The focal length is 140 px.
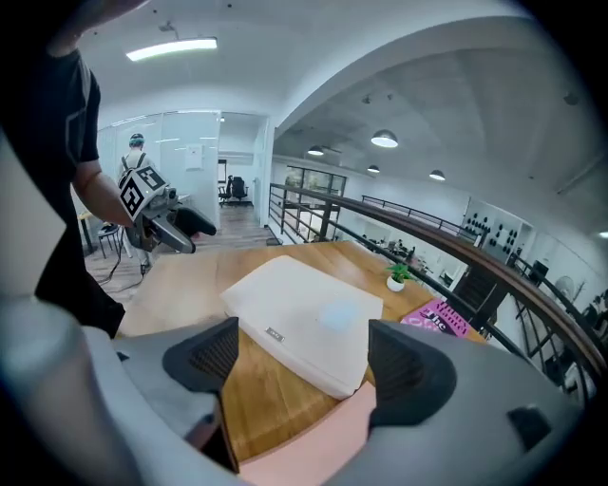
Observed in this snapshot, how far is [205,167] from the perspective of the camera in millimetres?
2133

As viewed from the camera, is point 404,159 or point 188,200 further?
point 404,159

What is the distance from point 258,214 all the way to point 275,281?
3242 mm

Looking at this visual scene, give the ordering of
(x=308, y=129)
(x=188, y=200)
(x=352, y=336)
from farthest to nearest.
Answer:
(x=308, y=129) > (x=188, y=200) > (x=352, y=336)

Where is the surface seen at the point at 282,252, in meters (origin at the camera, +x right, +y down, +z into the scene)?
(-0.088, 0.015, 0.617)

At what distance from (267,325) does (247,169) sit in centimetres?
607.2

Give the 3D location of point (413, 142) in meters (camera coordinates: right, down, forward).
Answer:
(3.808, -3.675, 3.515)

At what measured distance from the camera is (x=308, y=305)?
0.963 feet

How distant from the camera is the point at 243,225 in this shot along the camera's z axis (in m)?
3.176

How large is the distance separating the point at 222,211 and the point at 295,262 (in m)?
4.718

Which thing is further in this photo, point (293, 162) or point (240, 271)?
point (293, 162)

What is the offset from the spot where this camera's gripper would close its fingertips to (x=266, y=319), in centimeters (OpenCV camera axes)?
(-6.2, 7.8, 14.3)

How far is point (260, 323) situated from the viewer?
0.793 ft

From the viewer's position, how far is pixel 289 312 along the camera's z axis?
0.884 ft

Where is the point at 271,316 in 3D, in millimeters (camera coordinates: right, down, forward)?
(-61, 128, 257)

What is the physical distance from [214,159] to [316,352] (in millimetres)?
3124

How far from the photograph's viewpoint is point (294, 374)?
214mm

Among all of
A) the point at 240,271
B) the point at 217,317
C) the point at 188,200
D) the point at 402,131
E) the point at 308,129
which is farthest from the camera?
the point at 308,129

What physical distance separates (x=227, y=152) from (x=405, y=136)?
604.9 cm

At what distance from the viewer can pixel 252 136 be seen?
13.713 ft

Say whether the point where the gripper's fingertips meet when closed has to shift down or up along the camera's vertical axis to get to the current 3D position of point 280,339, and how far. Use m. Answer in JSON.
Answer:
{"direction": "down", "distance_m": 0.099}

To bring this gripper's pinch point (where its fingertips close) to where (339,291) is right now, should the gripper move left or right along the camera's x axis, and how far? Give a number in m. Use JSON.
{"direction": "right", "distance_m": 0.098}

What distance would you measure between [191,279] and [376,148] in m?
7.161

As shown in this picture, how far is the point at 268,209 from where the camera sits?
3055 mm

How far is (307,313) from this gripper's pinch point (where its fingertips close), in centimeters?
18.3

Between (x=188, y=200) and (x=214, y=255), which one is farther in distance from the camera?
(x=188, y=200)

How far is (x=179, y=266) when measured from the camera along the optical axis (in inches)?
16.77
